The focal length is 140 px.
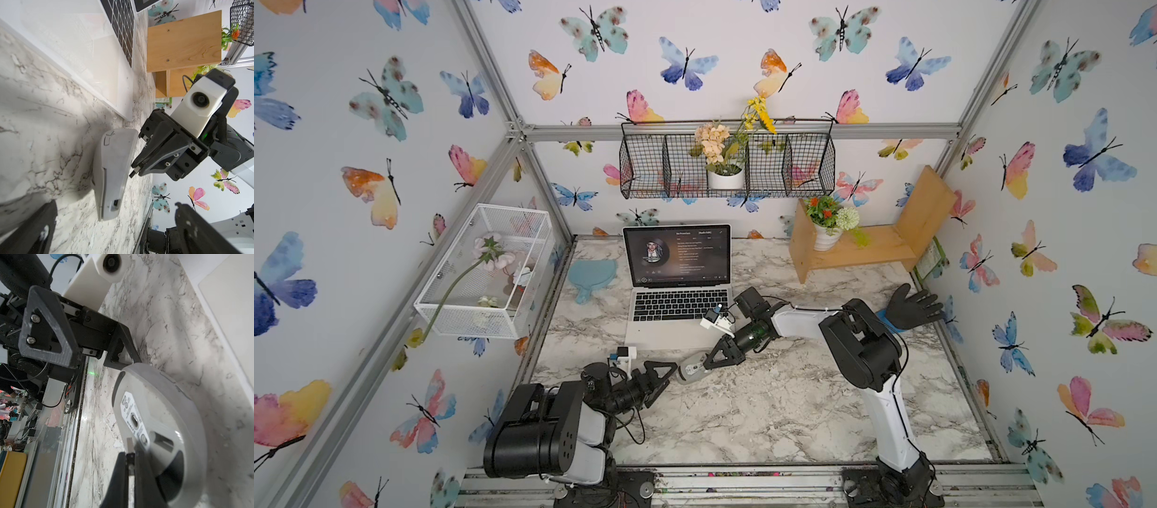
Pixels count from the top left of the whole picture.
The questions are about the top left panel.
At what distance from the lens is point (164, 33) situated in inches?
19.62

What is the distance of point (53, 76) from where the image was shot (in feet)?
0.32

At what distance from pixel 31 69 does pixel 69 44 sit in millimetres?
38

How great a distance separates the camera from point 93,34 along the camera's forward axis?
0.14 m

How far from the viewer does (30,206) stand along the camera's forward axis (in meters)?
0.08

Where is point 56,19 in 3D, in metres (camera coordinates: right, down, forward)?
(-0.046, -0.066, 0.090)

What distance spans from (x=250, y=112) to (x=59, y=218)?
3.173 feet

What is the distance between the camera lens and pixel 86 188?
5.52 inches

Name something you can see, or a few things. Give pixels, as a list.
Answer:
- wireless mouse receiver (132, 174)

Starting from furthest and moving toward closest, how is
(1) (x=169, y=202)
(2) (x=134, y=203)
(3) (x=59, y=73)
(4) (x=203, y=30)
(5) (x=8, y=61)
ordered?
(1) (x=169, y=202)
(4) (x=203, y=30)
(2) (x=134, y=203)
(3) (x=59, y=73)
(5) (x=8, y=61)

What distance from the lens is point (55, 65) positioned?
0.311 feet

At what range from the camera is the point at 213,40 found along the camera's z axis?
1.496 feet

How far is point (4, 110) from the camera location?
66 millimetres

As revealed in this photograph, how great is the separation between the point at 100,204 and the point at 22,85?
97 mm

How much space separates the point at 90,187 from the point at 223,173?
81.4 centimetres

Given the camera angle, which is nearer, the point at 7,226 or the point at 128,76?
the point at 7,226

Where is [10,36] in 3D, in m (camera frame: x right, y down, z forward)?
(-0.059, -0.043, 0.068)
